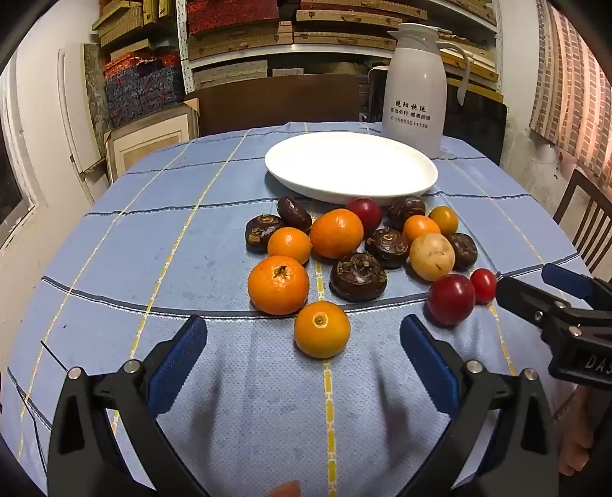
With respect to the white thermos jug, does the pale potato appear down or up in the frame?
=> down
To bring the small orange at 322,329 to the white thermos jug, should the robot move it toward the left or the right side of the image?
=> right
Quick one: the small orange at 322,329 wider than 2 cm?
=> yes
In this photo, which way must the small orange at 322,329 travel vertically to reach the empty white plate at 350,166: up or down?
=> up
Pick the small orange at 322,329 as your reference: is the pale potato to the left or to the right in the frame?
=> right
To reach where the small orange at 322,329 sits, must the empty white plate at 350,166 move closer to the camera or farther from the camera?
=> closer
